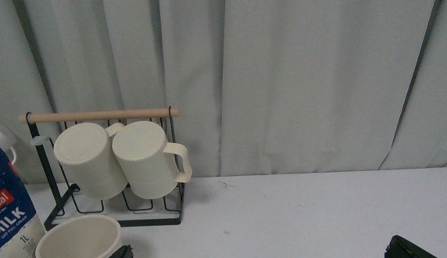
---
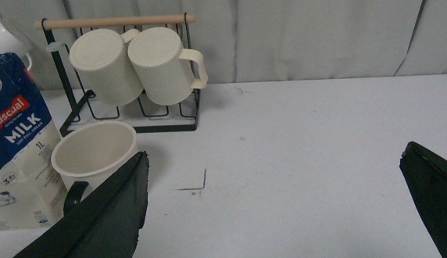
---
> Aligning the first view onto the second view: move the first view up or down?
up
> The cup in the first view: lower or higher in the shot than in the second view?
lower
